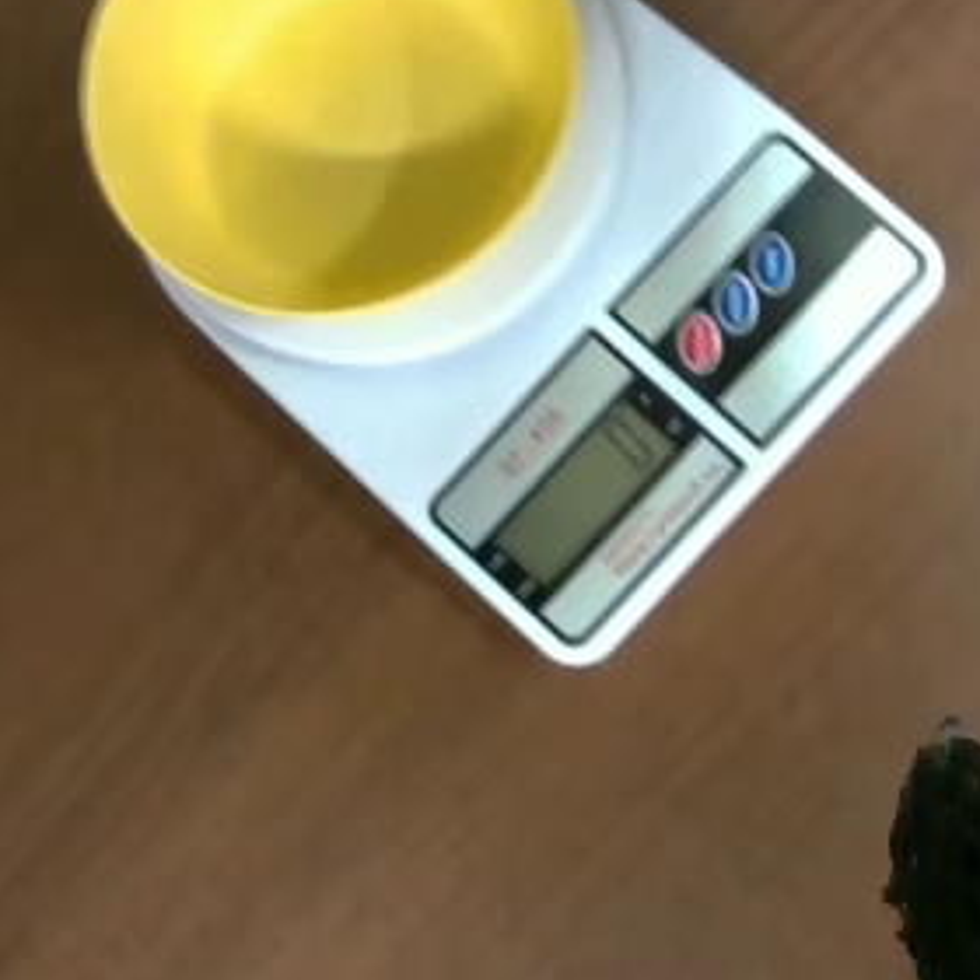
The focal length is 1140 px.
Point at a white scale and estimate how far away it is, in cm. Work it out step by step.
Pixel: (568, 435)
Endpoints: (367, 484), (745, 85)
Size in pixels = sqrt((745 - 367)^2 + (484 - 85)^2) = 550 px
True size: about 15.1 cm
Depth = focal length * true size / size in pixels = 1140 * 15.1 / 550 = 31.3 cm
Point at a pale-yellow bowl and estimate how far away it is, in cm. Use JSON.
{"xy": [334, 29], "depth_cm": 31.2}
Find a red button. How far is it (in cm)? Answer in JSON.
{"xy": [701, 330], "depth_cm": 30.7}
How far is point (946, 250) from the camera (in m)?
0.318
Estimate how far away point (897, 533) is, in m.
0.310
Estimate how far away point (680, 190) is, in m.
0.310
